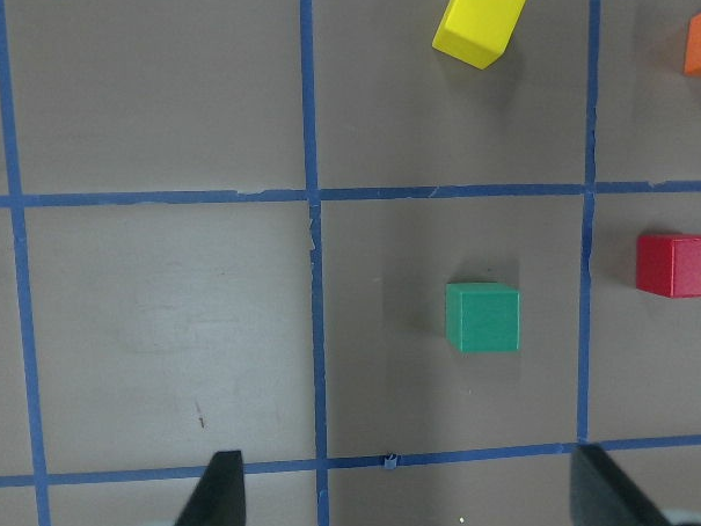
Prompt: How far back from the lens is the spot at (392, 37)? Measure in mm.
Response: Estimated at 445 mm.

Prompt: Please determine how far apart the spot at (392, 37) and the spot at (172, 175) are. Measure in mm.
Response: Close to 216 mm.

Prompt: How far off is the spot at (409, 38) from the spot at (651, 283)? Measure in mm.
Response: That's roughly 295 mm.

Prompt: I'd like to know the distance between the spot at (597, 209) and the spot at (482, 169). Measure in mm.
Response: ~110 mm

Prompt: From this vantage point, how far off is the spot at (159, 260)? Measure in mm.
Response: It's 455 mm away.

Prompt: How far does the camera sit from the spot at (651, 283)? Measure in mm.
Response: Approximately 458 mm.

